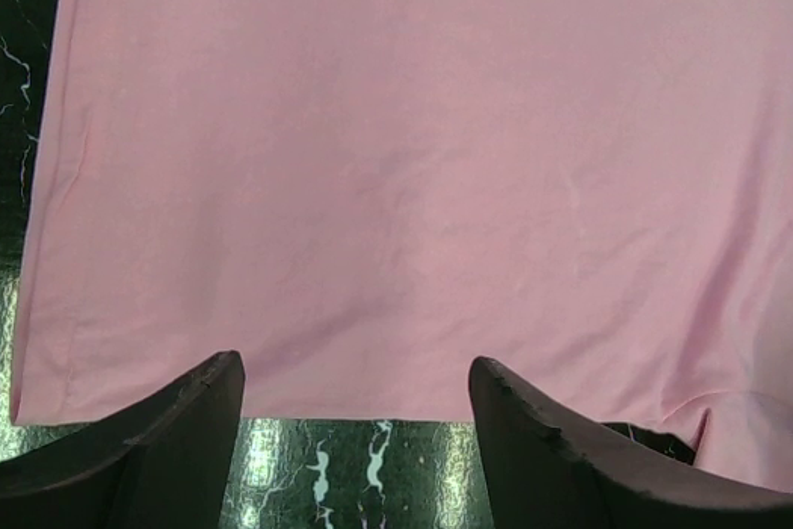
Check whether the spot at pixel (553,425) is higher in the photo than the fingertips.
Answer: no
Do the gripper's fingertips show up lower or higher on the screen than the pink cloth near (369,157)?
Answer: lower
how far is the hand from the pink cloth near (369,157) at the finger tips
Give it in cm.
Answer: 21.7
